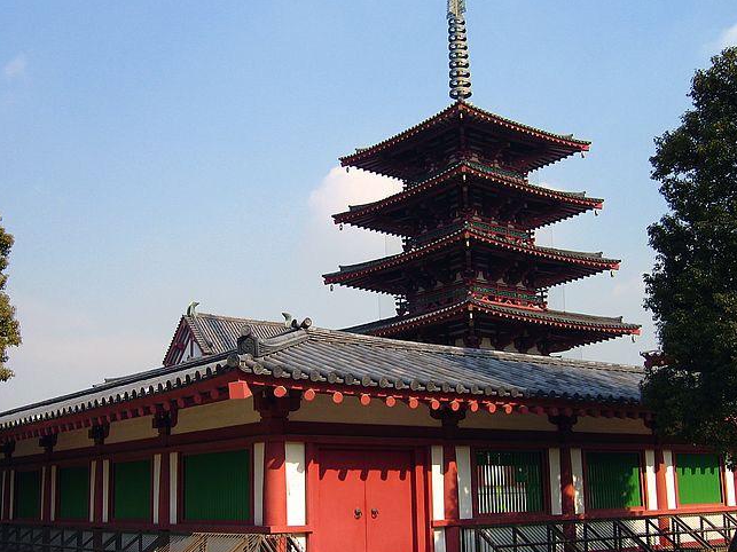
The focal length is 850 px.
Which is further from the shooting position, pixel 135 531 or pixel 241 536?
pixel 135 531

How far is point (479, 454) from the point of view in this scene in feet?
50.4

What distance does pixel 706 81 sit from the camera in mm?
13500

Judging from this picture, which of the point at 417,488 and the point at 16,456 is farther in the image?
the point at 16,456

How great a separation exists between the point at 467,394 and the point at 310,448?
265cm

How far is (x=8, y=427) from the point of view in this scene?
62.9ft

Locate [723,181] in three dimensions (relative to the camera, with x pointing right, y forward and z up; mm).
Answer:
(5455, 12970, 1450)

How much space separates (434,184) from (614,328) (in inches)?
316

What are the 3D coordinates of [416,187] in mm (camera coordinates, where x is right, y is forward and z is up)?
(1578, 27813, 2899)

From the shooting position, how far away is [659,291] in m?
13.3

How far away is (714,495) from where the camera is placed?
1945cm

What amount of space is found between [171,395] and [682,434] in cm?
796

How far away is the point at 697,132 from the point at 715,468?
9.61m

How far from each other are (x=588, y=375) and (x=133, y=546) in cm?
1081

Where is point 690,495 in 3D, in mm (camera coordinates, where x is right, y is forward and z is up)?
(7254, 18825, -4942)

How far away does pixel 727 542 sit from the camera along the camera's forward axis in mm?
18745

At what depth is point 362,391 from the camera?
12.4 m

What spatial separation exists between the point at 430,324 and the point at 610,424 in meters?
9.62

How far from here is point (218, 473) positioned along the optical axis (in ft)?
46.8

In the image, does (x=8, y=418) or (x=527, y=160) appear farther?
(x=527, y=160)

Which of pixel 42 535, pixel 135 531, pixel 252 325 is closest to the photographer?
pixel 135 531

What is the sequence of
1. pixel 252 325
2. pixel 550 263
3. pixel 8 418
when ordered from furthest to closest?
1. pixel 252 325
2. pixel 550 263
3. pixel 8 418

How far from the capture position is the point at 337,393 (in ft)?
39.7
